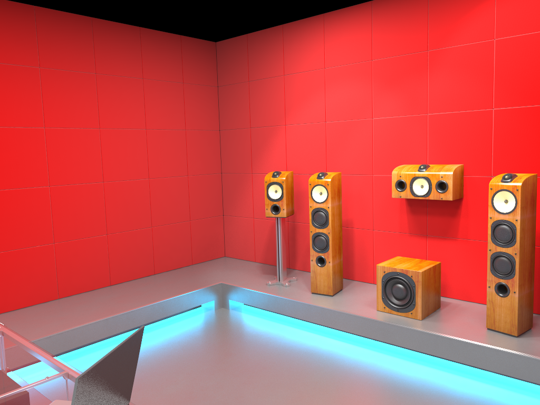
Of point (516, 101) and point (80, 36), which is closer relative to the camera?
point (516, 101)

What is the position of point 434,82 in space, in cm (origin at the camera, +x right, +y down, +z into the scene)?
(131, -96, 373)

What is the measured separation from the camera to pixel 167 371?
3.24 m

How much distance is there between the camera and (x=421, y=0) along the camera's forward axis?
3.73m

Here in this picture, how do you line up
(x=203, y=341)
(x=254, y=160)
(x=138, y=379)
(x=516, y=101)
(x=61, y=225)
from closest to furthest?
(x=138, y=379)
(x=516, y=101)
(x=203, y=341)
(x=61, y=225)
(x=254, y=160)

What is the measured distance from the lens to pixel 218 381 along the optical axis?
3077mm

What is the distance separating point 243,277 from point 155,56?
95.1 inches

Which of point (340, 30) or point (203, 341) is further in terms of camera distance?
point (340, 30)

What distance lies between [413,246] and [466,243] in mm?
443

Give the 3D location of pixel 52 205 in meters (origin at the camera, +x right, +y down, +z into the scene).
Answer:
(-1.88, 0.03, 4.06)

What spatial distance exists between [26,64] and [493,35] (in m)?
3.66

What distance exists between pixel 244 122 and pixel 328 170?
1219 millimetres

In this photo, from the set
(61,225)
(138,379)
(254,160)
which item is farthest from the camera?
(254,160)

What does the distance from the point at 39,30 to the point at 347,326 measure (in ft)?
11.4

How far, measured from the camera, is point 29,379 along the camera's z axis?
1.71 m

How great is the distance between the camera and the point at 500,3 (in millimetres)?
3356

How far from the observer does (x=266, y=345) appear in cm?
362

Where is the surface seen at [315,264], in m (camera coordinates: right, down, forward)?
(0.39, 0.53, 4.01)

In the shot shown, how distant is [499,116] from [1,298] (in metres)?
4.13

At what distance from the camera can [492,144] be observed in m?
3.49

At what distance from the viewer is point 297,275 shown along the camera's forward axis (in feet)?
15.4

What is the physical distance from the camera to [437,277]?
3539 millimetres

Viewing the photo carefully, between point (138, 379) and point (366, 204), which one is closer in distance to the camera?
point (138, 379)
